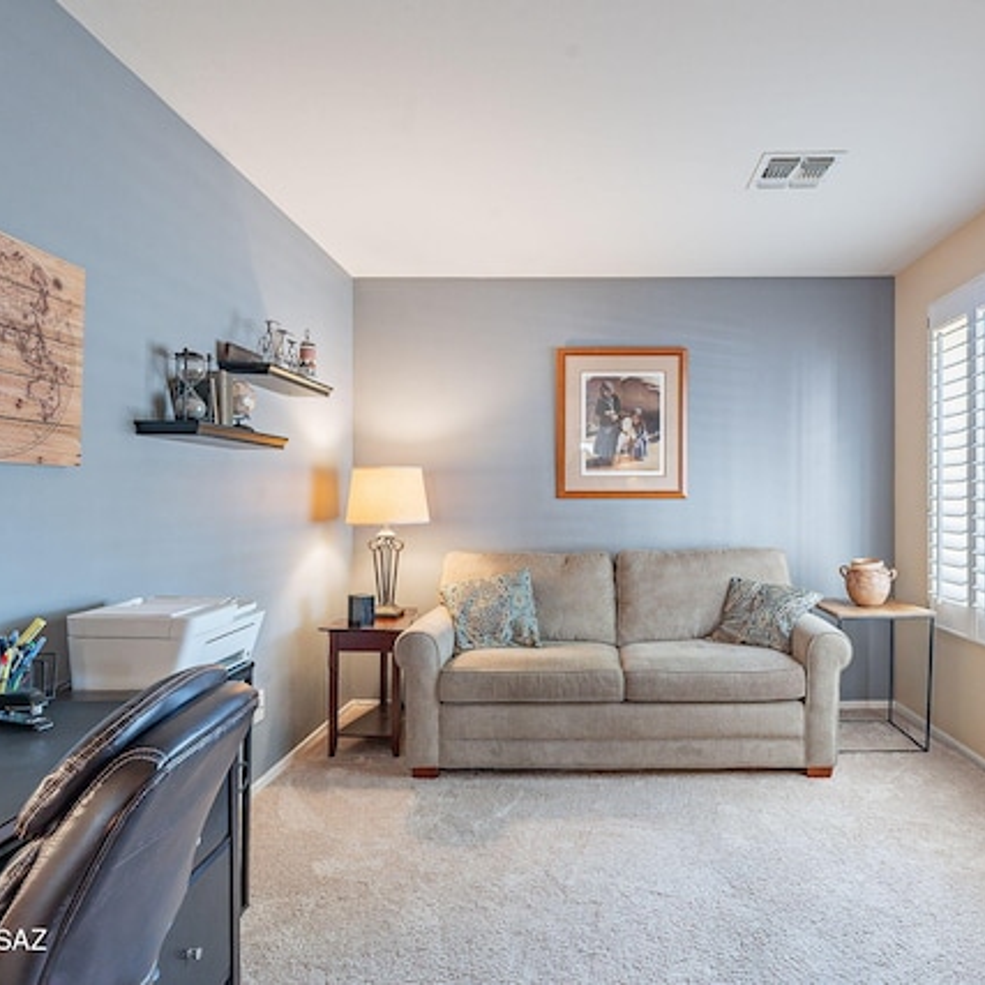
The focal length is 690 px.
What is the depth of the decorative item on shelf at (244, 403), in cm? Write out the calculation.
Edges: (243, 382), (243, 426)
Actual size ~ 16.8 cm
Apparent size = 426 - 382 = 44 px
Depth = focal length * actual size / apparent size = 690 * 16.8 / 44 = 263.5 cm
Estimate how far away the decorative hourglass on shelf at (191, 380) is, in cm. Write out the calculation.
Edges: (189, 348), (190, 420)
Actual size ~ 25.4 cm
Apparent size = sqrt((190 - 189)**2 + (420 - 348)**2) = 72 px
Depth = focal length * actual size / apparent size = 690 * 25.4 / 72 = 243.4 cm
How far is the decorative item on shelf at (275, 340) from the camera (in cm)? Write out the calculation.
Edges: (275, 320), (275, 365)
Actual size ~ 20.2 cm
Apparent size = 365 - 320 = 45 px
Depth = focal length * actual size / apparent size = 690 * 20.2 / 45 = 309.7 cm
